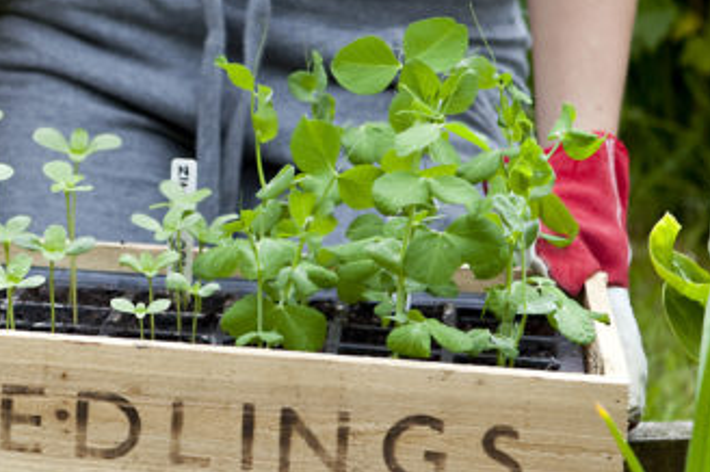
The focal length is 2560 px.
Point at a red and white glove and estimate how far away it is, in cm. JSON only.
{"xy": [600, 243], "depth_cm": 130.5}
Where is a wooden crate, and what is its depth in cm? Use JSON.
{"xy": [204, 427], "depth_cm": 116.7}
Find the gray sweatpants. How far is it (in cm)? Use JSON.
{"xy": [165, 57], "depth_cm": 152.4}
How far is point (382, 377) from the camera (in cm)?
114.9
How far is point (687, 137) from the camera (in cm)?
201.8
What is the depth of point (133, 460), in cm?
117.4
